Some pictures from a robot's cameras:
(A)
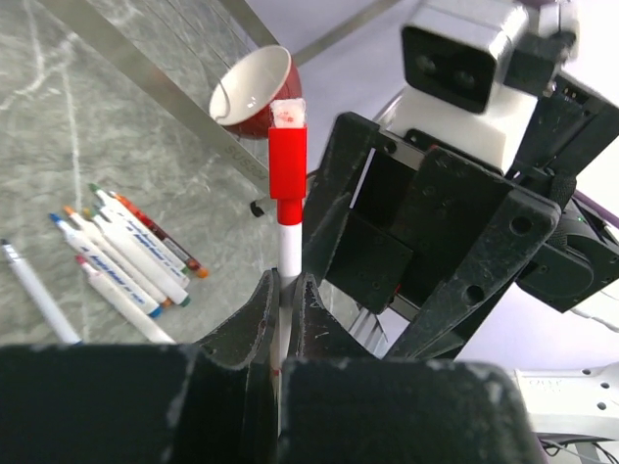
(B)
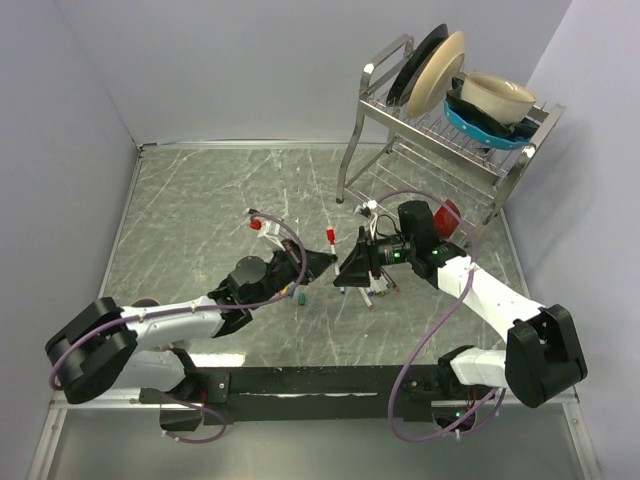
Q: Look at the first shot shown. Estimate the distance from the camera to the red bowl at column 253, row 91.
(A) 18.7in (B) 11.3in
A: A
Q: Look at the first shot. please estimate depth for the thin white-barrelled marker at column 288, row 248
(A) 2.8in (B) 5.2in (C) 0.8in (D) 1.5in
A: B
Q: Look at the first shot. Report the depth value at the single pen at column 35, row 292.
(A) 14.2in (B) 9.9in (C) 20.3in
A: B
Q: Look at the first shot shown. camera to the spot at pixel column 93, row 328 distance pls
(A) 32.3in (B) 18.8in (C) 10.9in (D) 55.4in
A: C
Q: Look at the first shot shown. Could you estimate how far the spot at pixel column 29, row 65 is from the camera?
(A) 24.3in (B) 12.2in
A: B
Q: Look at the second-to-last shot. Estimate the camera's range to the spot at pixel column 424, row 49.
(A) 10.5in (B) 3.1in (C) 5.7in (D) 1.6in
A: C
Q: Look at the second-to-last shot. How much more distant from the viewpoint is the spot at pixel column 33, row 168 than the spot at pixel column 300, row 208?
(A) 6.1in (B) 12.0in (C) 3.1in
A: A
